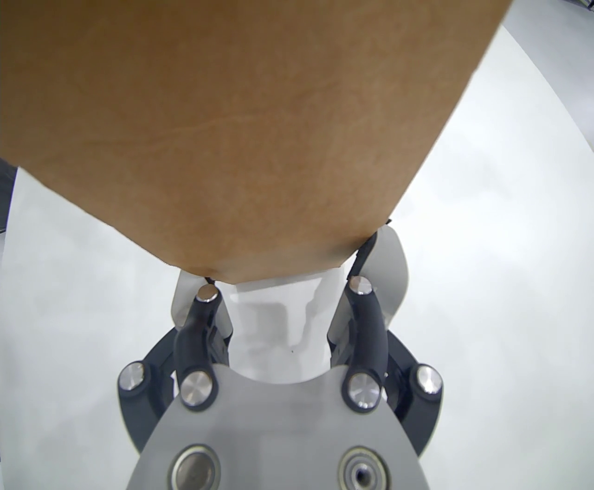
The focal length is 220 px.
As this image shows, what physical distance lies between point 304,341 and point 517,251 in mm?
197

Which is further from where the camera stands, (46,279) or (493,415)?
(46,279)

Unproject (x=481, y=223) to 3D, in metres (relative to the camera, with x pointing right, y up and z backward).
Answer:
(0.170, 0.012, -0.179)

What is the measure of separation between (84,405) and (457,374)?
0.876 feet

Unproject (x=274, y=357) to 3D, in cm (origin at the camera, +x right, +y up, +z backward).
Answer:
(-0.6, -8.4, -15.6)

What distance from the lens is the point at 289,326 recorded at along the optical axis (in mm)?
161

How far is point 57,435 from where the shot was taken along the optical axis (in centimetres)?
14.2

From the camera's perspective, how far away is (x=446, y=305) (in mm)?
163

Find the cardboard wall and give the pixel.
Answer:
[242, 139]

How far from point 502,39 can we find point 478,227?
0.923 ft

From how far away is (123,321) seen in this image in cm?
16.3

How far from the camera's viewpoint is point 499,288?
0.541ft

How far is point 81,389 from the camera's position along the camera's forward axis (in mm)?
150

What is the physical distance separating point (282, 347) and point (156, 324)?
93mm

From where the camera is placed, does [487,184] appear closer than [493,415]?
No

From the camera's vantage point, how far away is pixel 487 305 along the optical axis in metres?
0.16

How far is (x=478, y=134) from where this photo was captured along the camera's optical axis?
7.98 inches
